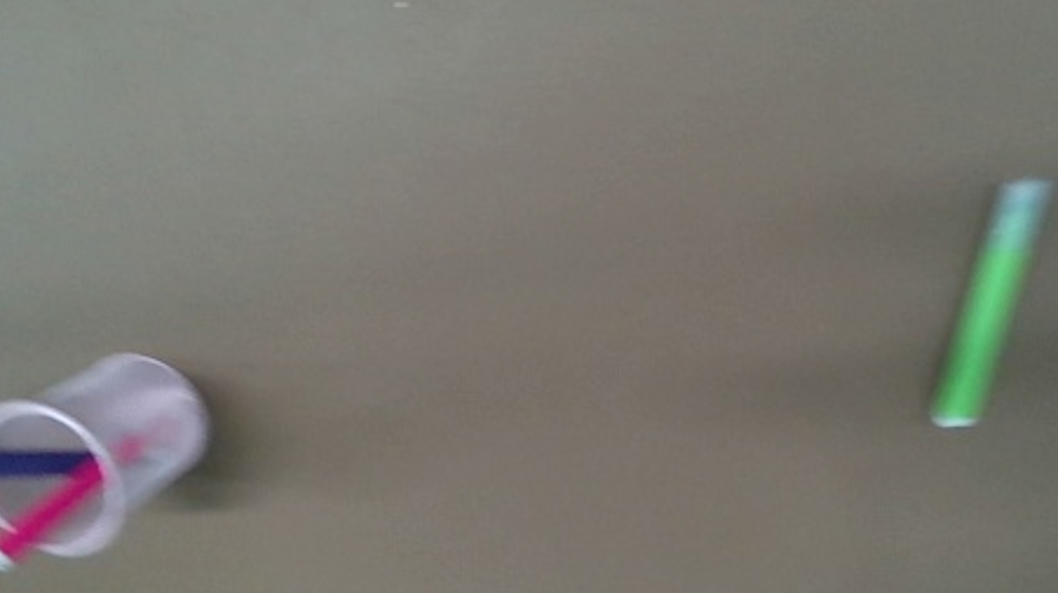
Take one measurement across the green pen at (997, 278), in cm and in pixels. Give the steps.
Actual span ≈ 13.6 cm
Edges: (949, 428), (1030, 178)
Span in pixels = √((1030 - 949)² + (428 - 178)²) = 263 px
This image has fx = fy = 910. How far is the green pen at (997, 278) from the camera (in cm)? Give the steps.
Depth = focal length × actual span / span in pixels = 910 × 13.6 / 263 = 47.1 cm
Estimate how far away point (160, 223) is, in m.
0.537
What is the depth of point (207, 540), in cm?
60.3
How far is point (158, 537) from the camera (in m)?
0.610
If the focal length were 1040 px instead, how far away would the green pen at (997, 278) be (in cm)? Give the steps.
Depth = focal length × actual span / span in pixels = 1040 × 13.6 / 263 = 53.8 cm
